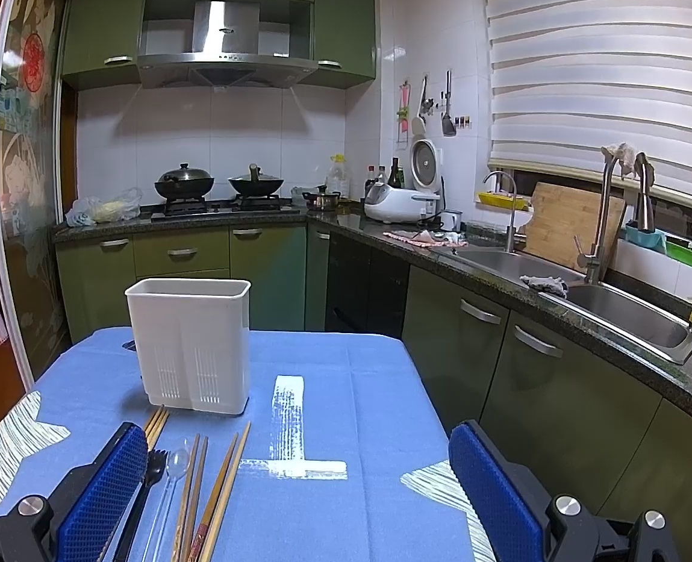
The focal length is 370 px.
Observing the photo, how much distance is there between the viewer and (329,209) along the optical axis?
6.858ft

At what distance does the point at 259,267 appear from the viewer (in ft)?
6.056

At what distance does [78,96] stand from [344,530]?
8.076 feet

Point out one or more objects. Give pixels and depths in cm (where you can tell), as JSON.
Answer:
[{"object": "blue tablecloth", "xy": [327, 560], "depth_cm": 24.3}, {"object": "clear spoon", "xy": [164, 512]}, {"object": "white utensil holder", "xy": [193, 343], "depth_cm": 39.0}, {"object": "sink", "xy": [615, 304]}]

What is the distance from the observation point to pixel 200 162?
2.065 meters

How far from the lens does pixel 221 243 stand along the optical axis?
1.725 meters

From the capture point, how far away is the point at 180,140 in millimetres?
1974

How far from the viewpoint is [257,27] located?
1706mm

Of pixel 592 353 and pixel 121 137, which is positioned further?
pixel 121 137

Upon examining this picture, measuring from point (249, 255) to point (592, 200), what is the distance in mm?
1545

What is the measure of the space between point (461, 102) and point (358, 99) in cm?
86.1

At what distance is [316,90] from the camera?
2.266 metres

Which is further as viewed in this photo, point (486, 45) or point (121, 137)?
point (121, 137)

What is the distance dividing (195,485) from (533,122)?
1623mm

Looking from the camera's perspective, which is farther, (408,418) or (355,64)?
(355,64)

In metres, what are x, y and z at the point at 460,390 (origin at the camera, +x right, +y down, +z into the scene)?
(0.316, 0.285, 0.940)

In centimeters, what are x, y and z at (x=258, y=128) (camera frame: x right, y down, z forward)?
(-51.8, -98.1, 216.7)

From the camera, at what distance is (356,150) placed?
2.304 meters
